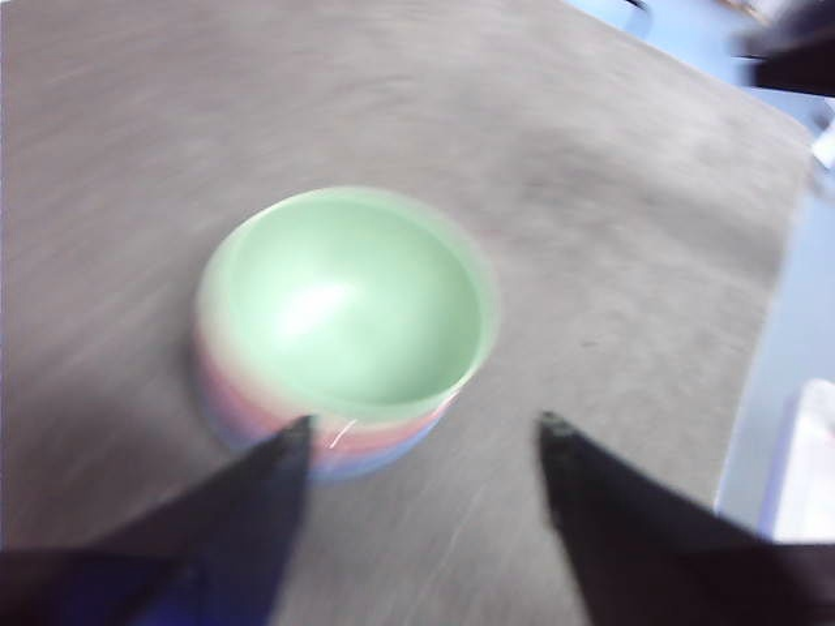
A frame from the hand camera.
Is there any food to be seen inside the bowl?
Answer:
No, it's empty.
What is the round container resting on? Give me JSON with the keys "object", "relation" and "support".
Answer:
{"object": "bowl", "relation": "on", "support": "grey-brown surface"}
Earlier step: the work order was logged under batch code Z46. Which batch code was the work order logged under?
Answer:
Z46
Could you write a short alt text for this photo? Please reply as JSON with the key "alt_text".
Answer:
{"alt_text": "A blurry view past dark gripper fingers of a bowl with a pale green inside on a grey-brown surface"}
Need to know: does aligning with the green bowl seen at (x=350, y=304) require a leftward move of the jaws? Answer yes or no.
Answer:
Yes.
